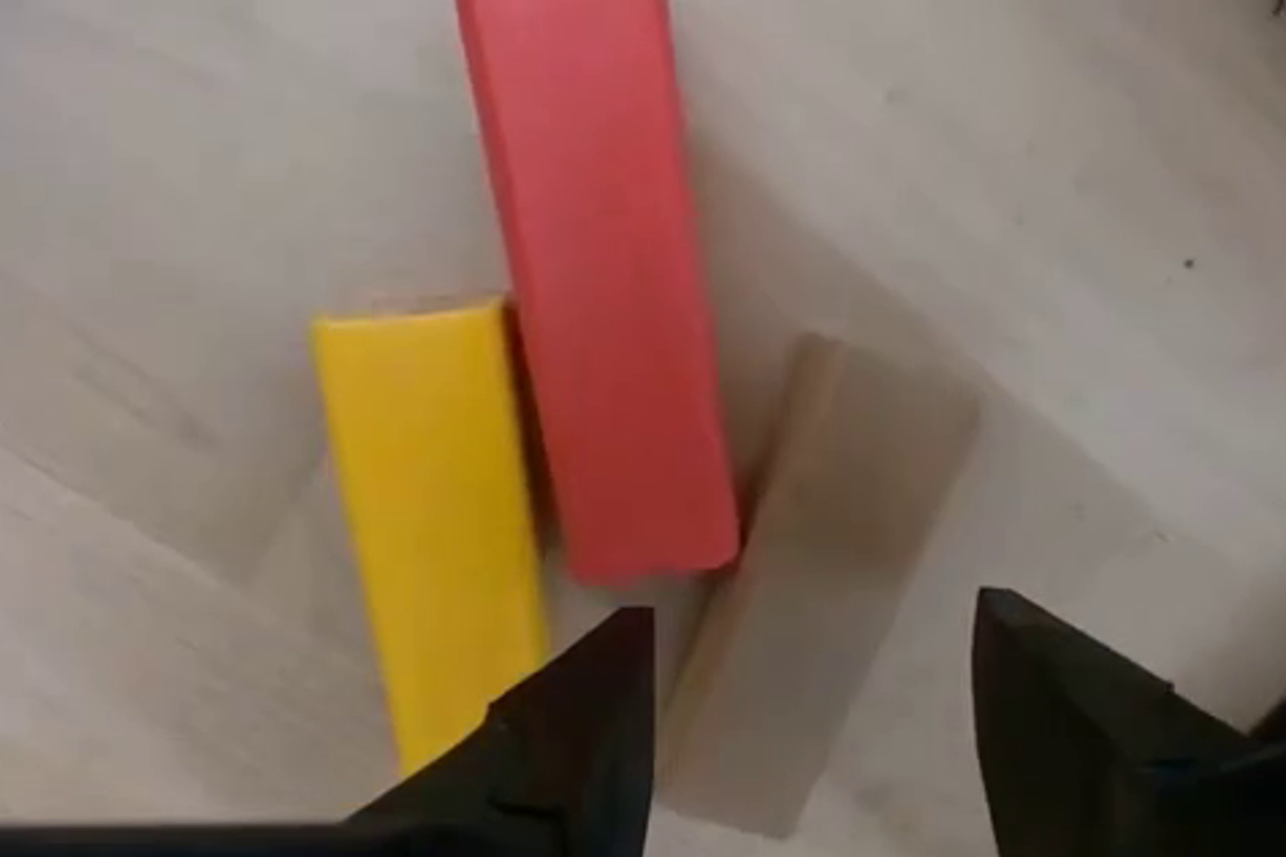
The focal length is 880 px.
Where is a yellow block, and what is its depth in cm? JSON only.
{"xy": [438, 516], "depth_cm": 11.3}
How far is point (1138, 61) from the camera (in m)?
0.114
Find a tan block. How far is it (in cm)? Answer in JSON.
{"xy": [790, 568], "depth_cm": 13.3}
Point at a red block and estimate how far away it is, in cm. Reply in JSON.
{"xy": [603, 272], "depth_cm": 10.6}
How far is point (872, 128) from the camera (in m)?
0.115
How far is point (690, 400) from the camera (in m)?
0.111
